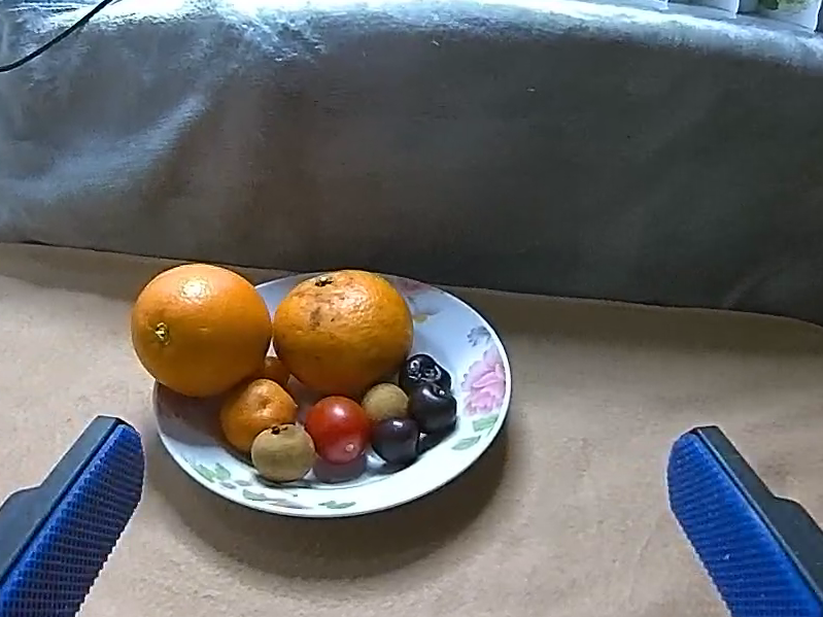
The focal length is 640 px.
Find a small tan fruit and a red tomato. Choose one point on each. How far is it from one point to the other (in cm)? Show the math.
Small tan fruit: pixel (284, 453), depth ≈ 25.9 cm
Red tomato: pixel (336, 421), depth ≈ 28.1 cm
Gap in the image plane ≈ 2.2 cm
Depth gap = 28.1 − 25.9 = 2.2 cm
Total distance = √(gap in the image plane² + depth gap²) = √(2.2² + 2.2²) = 3.1 cm
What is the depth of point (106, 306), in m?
0.40
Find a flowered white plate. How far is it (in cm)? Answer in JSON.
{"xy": [450, 328], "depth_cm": 34.6}
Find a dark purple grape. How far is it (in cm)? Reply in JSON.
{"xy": [393, 435], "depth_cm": 27.7}
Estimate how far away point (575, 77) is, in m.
0.32
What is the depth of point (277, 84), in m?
0.34
